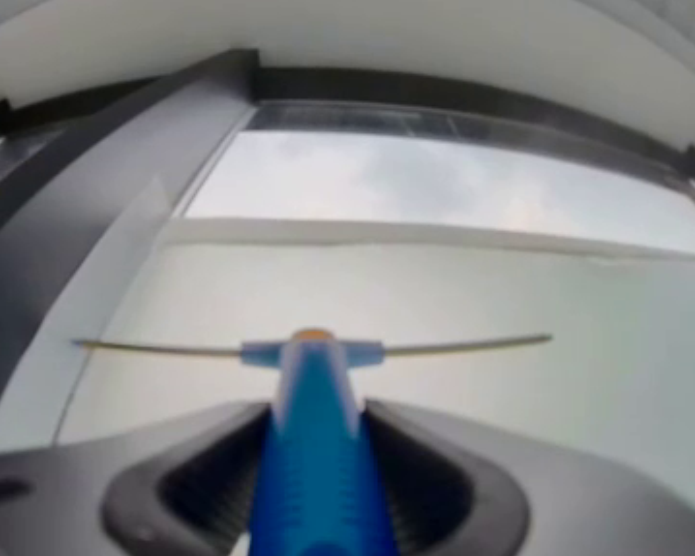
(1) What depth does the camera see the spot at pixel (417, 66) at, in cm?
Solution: ~63.4 centimetres
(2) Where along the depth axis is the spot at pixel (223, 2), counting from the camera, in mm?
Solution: ~480 millimetres
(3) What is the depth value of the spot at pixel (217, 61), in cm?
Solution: ~41.6 centimetres
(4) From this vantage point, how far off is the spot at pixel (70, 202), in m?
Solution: ~0.144 metres
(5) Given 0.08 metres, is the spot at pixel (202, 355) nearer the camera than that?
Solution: nope
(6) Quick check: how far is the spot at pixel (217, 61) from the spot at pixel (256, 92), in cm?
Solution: ~19.6 centimetres
